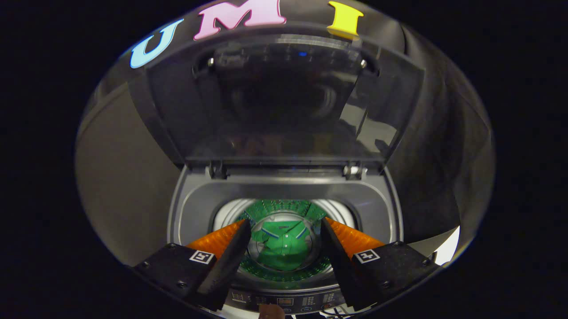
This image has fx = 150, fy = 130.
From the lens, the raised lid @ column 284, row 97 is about 151 mm away.
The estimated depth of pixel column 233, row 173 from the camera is 236 mm.
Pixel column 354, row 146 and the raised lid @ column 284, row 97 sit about 142 mm from each other.
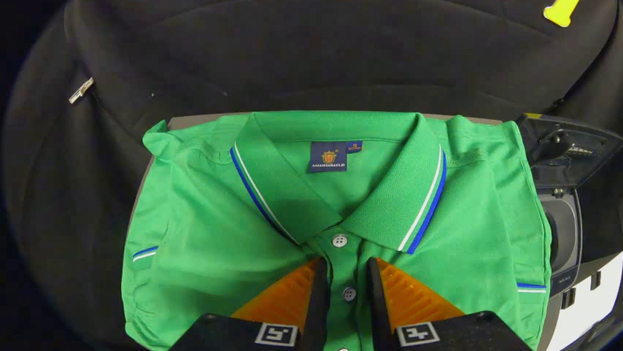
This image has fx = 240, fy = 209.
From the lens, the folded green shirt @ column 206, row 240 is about 158 mm away.
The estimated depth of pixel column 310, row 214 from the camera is 165 mm.
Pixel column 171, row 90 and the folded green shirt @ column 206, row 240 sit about 736 mm from each other.
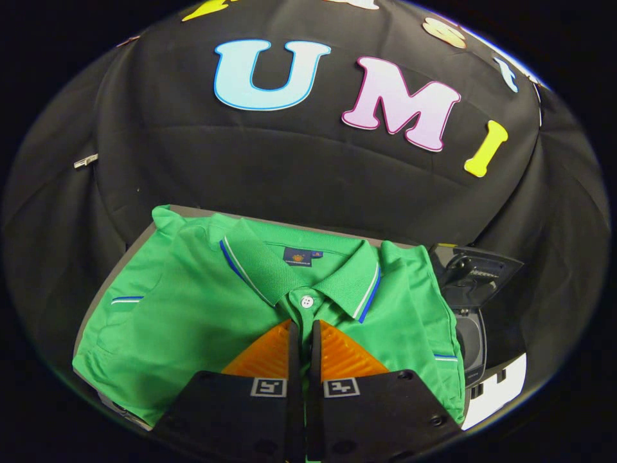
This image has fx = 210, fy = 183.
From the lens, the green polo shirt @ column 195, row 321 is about 127 mm away.
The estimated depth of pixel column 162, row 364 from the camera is 87 mm.
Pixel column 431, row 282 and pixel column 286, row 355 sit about 222 mm from each other.
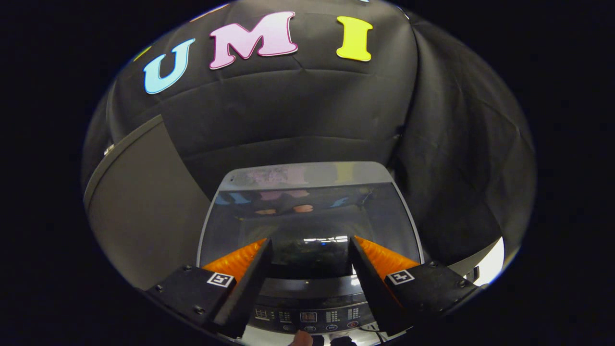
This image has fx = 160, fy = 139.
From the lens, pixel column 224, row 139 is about 642 mm away.
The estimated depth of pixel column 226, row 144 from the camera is 662 mm.
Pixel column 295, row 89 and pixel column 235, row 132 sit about 347 mm from each other.
